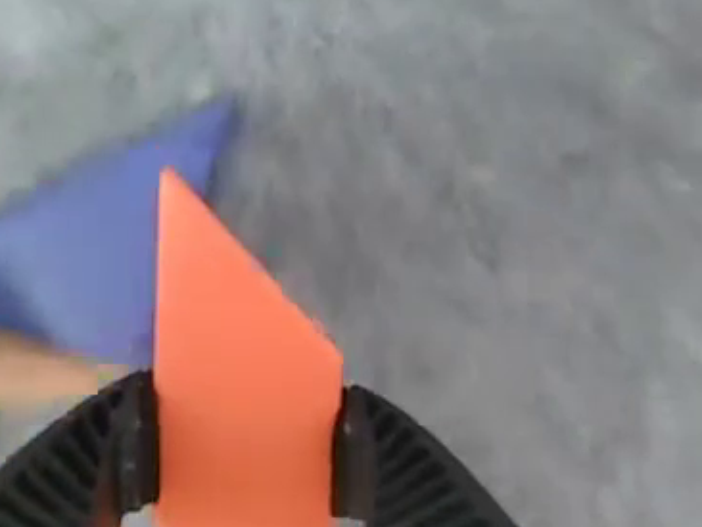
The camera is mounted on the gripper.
Is distance camera to the spot at pixel <196, 50> smaller than 6 centimetres?
=> no
Is distance camera to the spot at pixel <332, 414> smaller than 20 centimetres?
=> yes
Is distance camera to the violet-blue triangle at pixel <70, 263> smaller than 10 centimetres?
=> no
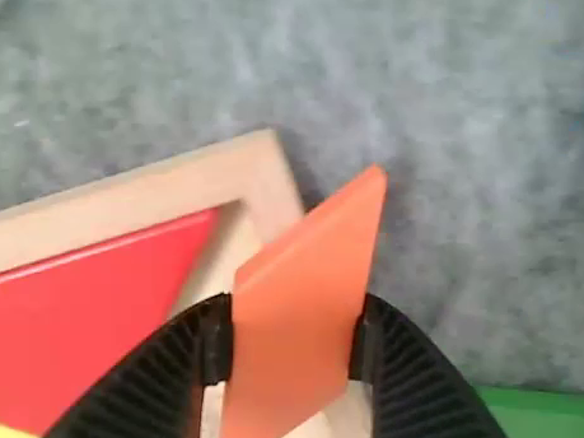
Is distance camera to the spot at pixel <31, 331> smaller than 9 centimetres?
=> no
Is distance camera to the red triangle at pixel <54, 301> smaller than 7 centimetres?
=> no
Is distance camera to the square wooden tray at pixel <140, 192> smaller than 20 centimetres?
=> yes
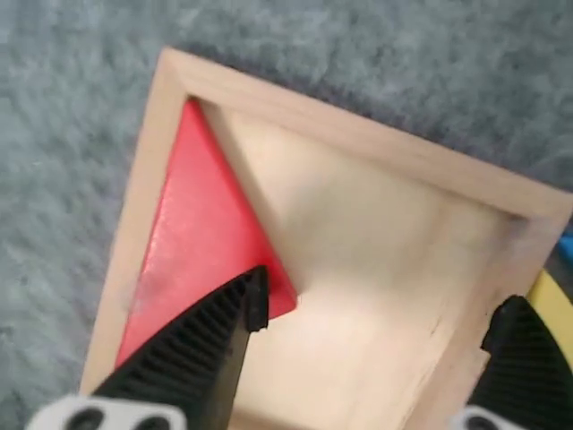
Is distance camera to the tray at pixel <358, 135> smaller than 20 centimetres?
=> yes
Is distance camera to the spot at pixel <412, 66> smaller than 6 centimetres?
=> no
Is distance camera to the spot at pixel <393, 47> smaller than 5.5 centimetres?
=> no
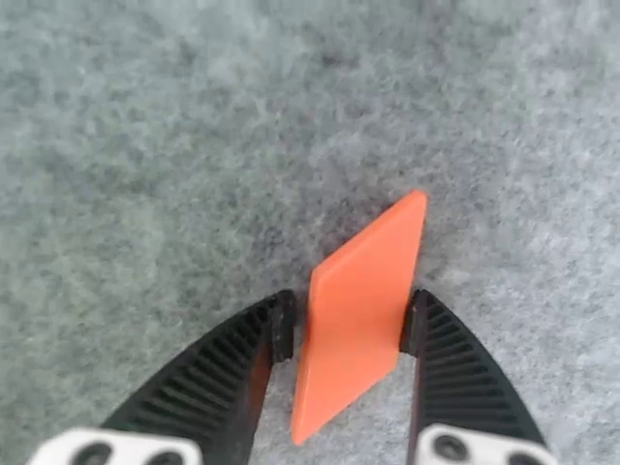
Is distance camera to the orange parallelogram at pixel <358, 309> smaller than 16 centimetres?
=> yes
Is distance camera to the spot at pixel <520, 278> smaller than 20 centimetres?
=> yes
Is distance camera to the spot at pixel <527, 444> smaller than 10 centimetres?
=> yes
